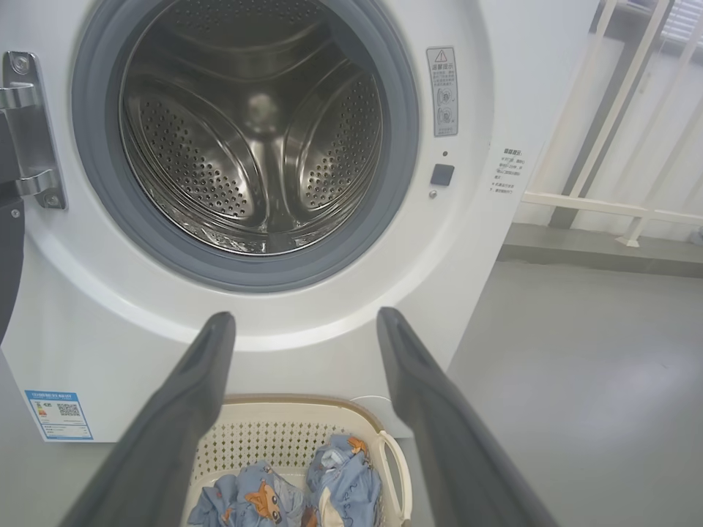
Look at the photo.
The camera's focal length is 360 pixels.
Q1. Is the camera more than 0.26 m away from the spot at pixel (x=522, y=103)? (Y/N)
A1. Y.

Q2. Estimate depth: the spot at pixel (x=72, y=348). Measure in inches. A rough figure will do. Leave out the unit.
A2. 16

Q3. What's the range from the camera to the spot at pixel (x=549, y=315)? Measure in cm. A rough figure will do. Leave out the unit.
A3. 113

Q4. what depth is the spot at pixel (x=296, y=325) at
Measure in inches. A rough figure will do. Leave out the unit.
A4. 18

